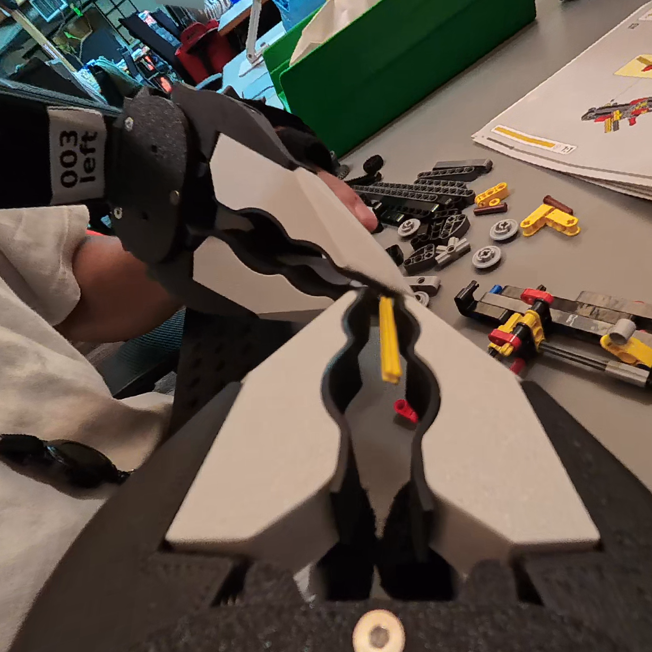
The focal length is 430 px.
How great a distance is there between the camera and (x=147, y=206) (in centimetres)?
21.1

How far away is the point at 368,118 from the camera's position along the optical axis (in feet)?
1.569

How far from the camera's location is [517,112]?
34.9 cm

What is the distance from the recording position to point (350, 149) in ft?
1.641

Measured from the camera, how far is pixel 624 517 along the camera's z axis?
5.9 centimetres

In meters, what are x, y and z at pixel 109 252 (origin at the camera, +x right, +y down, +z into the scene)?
(-0.177, -0.060, 0.395)

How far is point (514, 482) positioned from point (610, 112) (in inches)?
12.66

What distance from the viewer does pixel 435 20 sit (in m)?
0.430

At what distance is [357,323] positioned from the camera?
0.397 feet

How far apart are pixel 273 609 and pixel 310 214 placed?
0.437 ft

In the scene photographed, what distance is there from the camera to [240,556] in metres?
0.064

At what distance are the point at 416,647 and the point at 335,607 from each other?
0.011m

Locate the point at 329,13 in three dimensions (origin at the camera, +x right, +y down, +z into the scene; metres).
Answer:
(0.009, -0.299, 0.429)

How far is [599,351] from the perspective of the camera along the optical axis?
179 millimetres

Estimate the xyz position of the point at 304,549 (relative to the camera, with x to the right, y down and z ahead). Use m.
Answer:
(-0.003, 0.037, 0.069)
